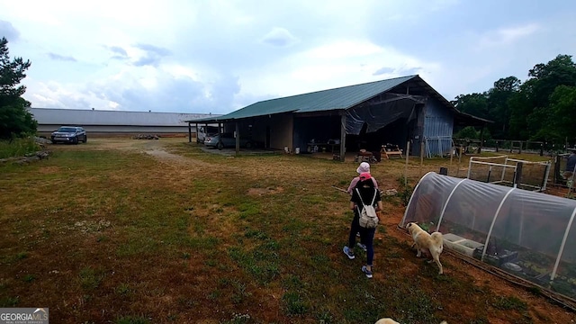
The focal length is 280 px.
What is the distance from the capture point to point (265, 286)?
3.48 m

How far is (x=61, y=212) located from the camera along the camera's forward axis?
5816 millimetres

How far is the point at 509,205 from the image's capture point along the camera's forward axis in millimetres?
4207

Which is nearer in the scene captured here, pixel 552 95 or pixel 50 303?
pixel 50 303

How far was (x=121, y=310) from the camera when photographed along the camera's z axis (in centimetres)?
295

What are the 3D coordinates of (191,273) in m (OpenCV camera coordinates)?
(-1.27, 1.46, 3.70)

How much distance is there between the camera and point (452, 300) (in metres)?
3.35

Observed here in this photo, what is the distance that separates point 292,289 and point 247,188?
509cm

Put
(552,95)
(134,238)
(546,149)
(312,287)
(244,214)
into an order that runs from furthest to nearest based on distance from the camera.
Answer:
(552,95), (546,149), (244,214), (134,238), (312,287)

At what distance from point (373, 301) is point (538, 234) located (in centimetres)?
254

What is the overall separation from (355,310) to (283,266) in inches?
46.3

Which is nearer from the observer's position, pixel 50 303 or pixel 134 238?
pixel 50 303

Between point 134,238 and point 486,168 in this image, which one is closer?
point 134,238

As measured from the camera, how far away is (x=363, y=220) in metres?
3.79

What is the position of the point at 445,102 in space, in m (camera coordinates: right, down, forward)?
(10.71, -4.08, 19.17)

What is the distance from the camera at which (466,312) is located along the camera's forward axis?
3127mm

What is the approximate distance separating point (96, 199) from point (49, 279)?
392cm

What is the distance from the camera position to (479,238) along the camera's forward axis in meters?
4.39

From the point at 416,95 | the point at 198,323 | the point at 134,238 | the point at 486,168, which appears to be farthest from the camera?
the point at 416,95

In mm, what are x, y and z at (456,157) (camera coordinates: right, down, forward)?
(11237, -270, 18719)

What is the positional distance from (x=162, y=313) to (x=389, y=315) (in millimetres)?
2405

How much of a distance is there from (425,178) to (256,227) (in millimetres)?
3470

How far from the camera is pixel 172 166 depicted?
12.6m
